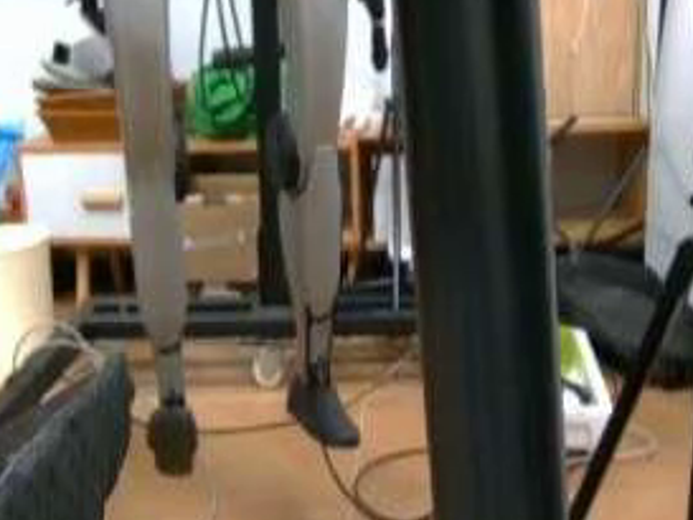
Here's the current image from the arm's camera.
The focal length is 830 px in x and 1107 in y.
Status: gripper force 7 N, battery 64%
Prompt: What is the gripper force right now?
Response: 7 N.

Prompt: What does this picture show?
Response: It shows the grey legs of a robot behind a thick black post in a messy room with wooden furniture and loose cables.

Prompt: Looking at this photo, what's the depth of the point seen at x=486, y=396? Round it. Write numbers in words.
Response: Twenty-seven centimetres

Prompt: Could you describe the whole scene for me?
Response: This is a cluttered indoor room with a pair of grey robot legs hanging from above, their dark feet over a tan floor. A thick black post stands in front of them, and cables lie across the floor. Behind are wooden furniture with a white drawer, a cardboard box and a bright green item.

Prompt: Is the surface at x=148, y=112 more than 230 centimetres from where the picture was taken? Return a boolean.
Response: False

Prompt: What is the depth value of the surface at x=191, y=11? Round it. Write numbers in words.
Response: Two hundred fifty-eight centimetres

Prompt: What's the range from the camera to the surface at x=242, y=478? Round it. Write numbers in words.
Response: One hundred sixty-two centimetres

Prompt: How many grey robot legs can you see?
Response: Two.

